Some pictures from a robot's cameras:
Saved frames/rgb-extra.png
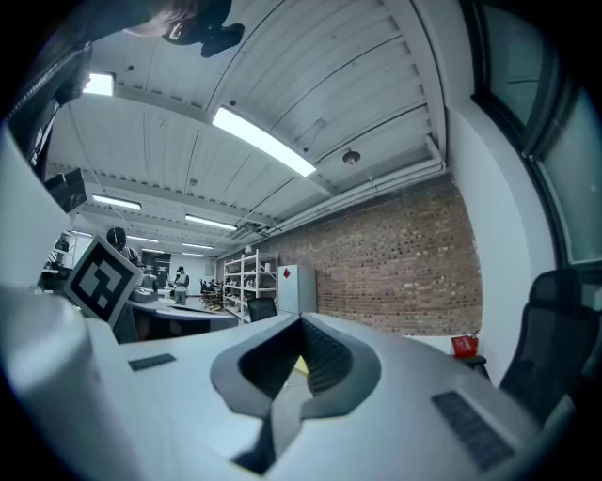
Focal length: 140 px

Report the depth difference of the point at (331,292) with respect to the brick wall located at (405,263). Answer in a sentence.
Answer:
The point at (331,292) is more remote from the camera than the brick wall located at (405,263) by 76 cm.
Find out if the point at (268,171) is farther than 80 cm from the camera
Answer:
Yes
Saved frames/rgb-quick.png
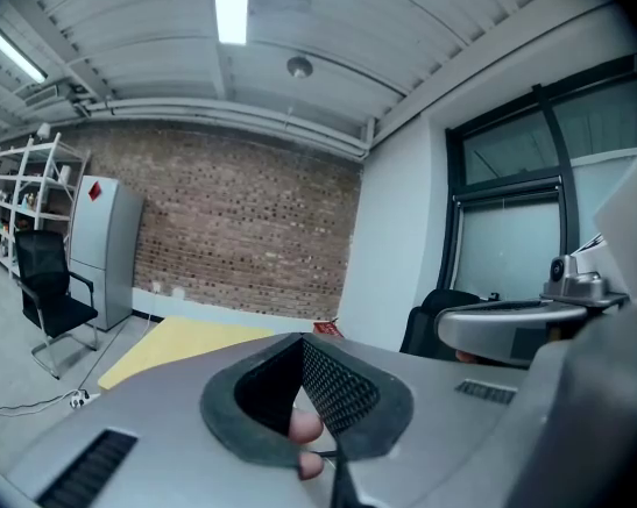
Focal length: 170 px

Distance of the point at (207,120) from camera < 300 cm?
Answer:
Yes
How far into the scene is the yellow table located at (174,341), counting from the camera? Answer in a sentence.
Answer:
The distance from the camera to the yellow table located at (174,341) is 53 cm.
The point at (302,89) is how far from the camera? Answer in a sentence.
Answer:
Seen from the camera, the point at (302,89) lies at a depth of 138 cm.
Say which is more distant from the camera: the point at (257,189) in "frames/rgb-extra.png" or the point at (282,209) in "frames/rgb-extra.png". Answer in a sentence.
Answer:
Comparing the point at (282,209) in "frames/rgb-extra.png" and the point at (257,189) in "frames/rgb-extra.png", the more distant object is the point at (282,209) in "frames/rgb-extra.png".
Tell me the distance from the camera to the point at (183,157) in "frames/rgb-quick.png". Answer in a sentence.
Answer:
The depth at the point at (183,157) in "frames/rgb-quick.png" is 148 cm.
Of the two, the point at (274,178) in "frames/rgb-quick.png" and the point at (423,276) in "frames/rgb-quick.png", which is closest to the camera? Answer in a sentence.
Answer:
In the comparison between the point at (274,178) in "frames/rgb-quick.png" and the point at (423,276) in "frames/rgb-quick.png", the closer to the camera is the point at (423,276) in "frames/rgb-quick.png".
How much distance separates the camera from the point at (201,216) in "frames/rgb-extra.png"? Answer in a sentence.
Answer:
The depth of the point at (201,216) in "frames/rgb-extra.png" is 316 cm.
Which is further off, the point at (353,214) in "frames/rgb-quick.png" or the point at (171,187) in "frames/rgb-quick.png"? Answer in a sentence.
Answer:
Measured from the camera, the farther of the point at (353,214) in "frames/rgb-quick.png" and the point at (171,187) in "frames/rgb-quick.png" is the point at (353,214) in "frames/rgb-quick.png".
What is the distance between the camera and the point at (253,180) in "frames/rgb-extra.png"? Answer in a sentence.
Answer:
Relative to the camera, the point at (253,180) in "frames/rgb-extra.png" sits at a depth of 214 cm.
